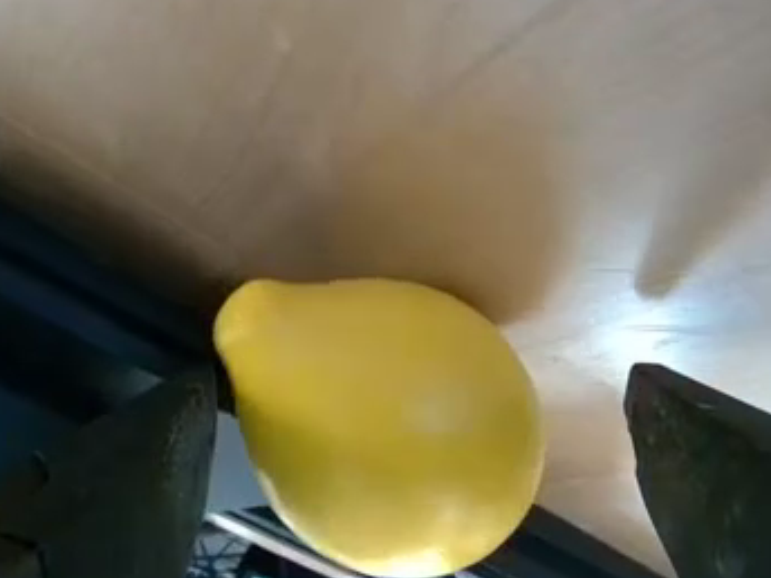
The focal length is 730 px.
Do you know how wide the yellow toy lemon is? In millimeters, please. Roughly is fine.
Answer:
44 millimeters
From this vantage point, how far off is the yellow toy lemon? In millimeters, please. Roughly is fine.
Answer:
101 millimeters
